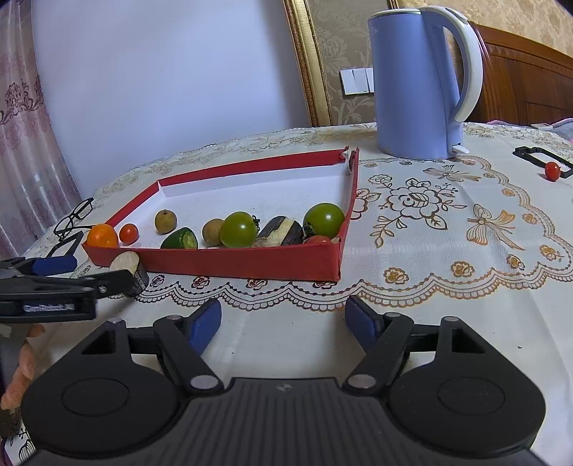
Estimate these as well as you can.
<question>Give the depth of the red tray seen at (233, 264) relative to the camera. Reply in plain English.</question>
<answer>The red tray seen at (233, 264) is at a depth of 8 in.</answer>
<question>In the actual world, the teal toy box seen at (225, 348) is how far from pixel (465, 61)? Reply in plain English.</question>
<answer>No teal toy box in view, so I can't say.</answer>
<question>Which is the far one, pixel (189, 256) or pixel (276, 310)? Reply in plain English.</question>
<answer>Checking pixel (189, 256) against pixel (276, 310), the farther from the camera turns out to be pixel (189, 256).</answer>
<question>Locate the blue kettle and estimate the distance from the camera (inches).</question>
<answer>(419, 82), 11 in</answer>
